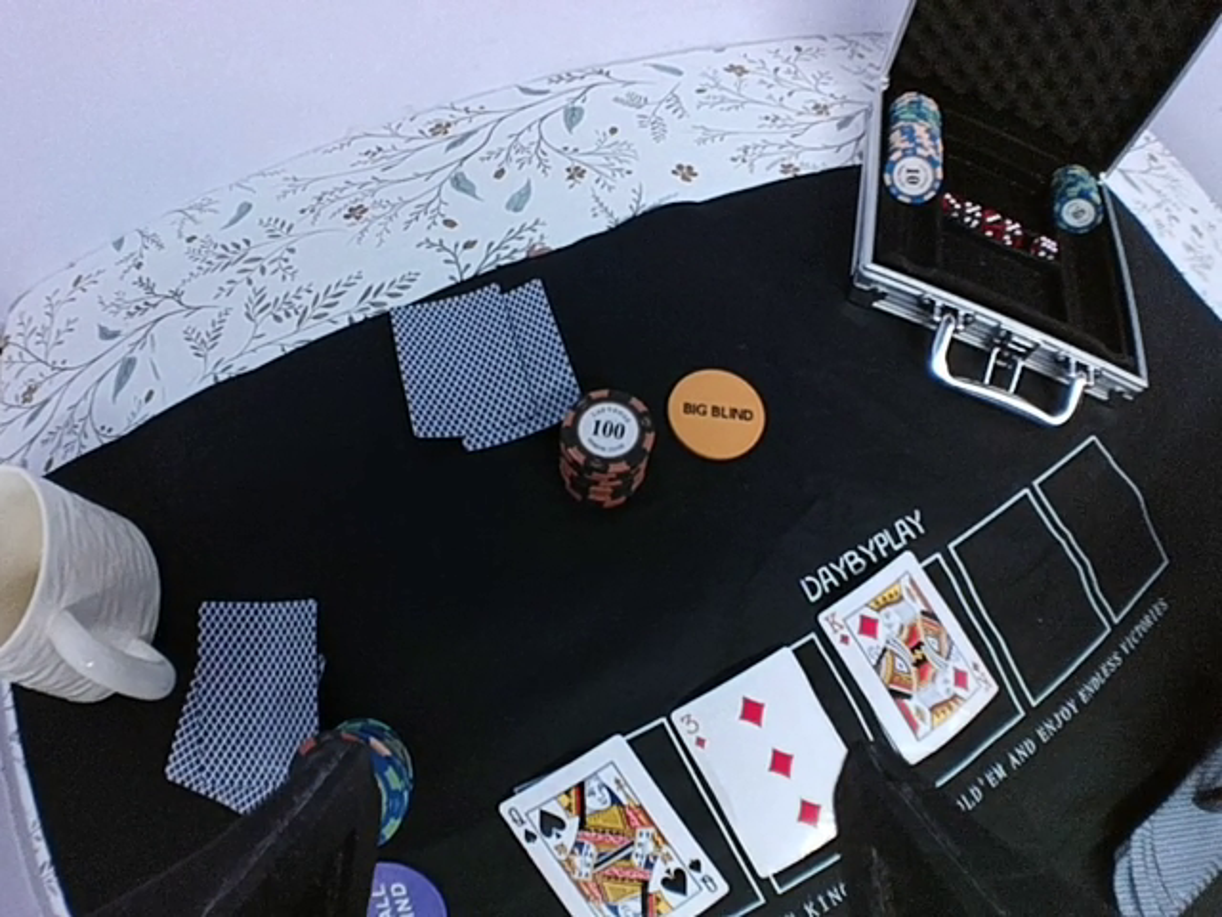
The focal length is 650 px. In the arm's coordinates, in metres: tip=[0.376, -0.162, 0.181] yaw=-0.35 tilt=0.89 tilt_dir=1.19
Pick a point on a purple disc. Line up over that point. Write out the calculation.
Purple disc: at (401, 889)
Spot straight below the gripper: (590, 755)
Offset right in the picture ≈ -0.078 m
Offset up in the picture ≈ -0.064 m
Picture right, in the arm's axes = (cos(yaw), sin(yaw)) = (cos(-0.35), sin(-0.35)) = (0.939, -0.343)
Picture up, in the arm's axes = (-sin(yaw), cos(yaw)) = (0.343, 0.939)
Move = offset right × picture right + offset up × picture up = -0.078 × (0.939, -0.343) + (-0.064) × (0.343, 0.939) = (-0.095, -0.033) m
New position = tip + move = (0.376, -0.162) + (-0.095, -0.033) = (0.281, -0.195) m
Distance to move = √((-0.095)² + (-0.033)²) = 0.101 m
Lined up before the move (within 0.02 m)? 0.101 ≥ 0.02, so no
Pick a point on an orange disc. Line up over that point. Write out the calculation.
Orange disc: at (715, 411)
Spot straight below the gripper: (590, 755)
Offset right in the picture ≈ 0.059 m
Offset up in the picture ≈ 0.159 m
Picture right, in the arm's axes = (cos(yaw), sin(yaw)) = (cos(-0.35), sin(-0.35)) = (0.939, -0.343)
Picture up, in the arm's axes = (-sin(yaw), cos(yaw)) = (0.343, 0.939)
Move = offset right × picture right + offset up × picture up = 0.059 × (0.939, -0.343) + 0.159 × (0.343, 0.939) = (0.110, 0.129) m
New position = tip + move = (0.376, -0.162) + (0.110, 0.129) = (0.486, -0.033) m
Distance to move = √(0.110² + 0.129²) = 0.170 m
Lined up before the move (within 0.02 m)? 0.170 ≥ 0.02, so no
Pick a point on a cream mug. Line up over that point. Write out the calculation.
Cream mug: at (79, 568)
Spot straight below the gripper: (590, 755)
Offset right in the picture ≈ -0.218 m
Offset up in the picture ≈ 0.051 m
Picture right, in the arm's axes = (cos(yaw), sin(yaw)) = (cos(-0.35), sin(-0.35)) = (0.939, -0.343)
Picture up, in the arm's axes = (-sin(yaw), cos(yaw)) = (0.343, 0.939)
Move = offset right × picture right + offset up × picture up = -0.218 × (0.939, -0.343) + 0.051 × (0.343, 0.939) = (-0.187, 0.123) m
New position = tip + move = (0.376, -0.162) + (-0.187, 0.123) = (0.189, -0.039) m
Distance to move = √((-0.187)² + 0.123²) = 0.224 m
Lined up before the move (within 0.02 m)? 0.224 ≥ 0.02, so no
